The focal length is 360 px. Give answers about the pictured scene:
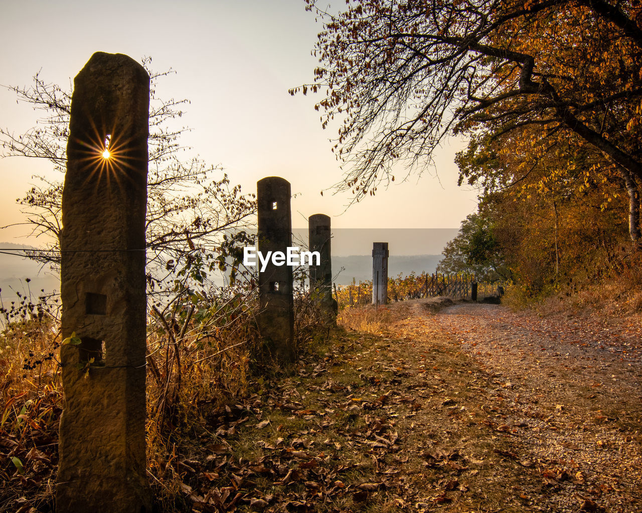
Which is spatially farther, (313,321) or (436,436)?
(313,321)

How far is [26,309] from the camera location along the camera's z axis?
4.04m

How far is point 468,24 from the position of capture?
577cm

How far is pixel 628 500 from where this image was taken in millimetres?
2760

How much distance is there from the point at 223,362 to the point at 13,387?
2.18 metres

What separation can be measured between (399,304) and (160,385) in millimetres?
12251

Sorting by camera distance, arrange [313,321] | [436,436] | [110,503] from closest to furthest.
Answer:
[110,503] → [436,436] → [313,321]

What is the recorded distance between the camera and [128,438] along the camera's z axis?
2.41 meters

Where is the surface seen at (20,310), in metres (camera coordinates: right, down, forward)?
(-3.36, 0.60, 4.01)

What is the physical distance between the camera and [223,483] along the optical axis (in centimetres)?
288

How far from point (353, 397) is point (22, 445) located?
11.3 ft

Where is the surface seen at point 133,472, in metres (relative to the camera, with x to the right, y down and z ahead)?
(-1.26, 1.45, 2.41)

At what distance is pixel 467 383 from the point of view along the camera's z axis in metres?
5.41

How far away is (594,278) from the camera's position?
441 inches

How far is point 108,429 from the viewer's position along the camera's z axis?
94.2 inches

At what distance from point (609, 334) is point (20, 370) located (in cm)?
1055

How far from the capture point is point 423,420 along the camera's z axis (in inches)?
163

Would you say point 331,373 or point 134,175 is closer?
point 134,175

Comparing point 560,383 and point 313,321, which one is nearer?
point 560,383

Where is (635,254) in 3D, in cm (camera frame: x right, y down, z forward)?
(890, -6, 1016)

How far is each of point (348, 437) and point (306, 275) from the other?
156 inches

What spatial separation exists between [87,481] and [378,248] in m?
12.6

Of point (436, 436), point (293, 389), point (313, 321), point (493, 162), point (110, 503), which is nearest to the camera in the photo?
point (110, 503)
